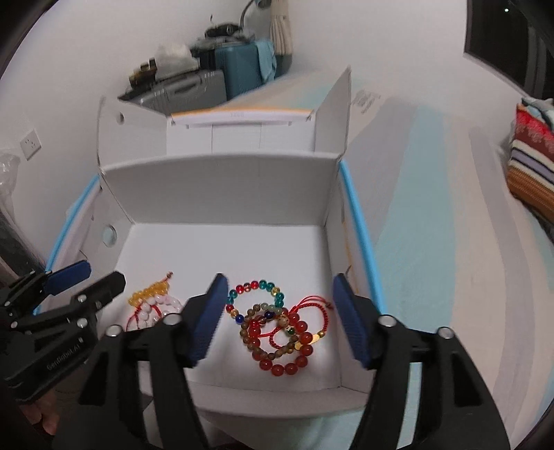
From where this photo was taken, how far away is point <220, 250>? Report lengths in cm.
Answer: 28.2
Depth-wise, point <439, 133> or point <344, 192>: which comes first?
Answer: point <344, 192>
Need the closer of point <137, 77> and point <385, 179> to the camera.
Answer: point <385, 179>
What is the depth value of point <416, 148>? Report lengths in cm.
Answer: 53.8
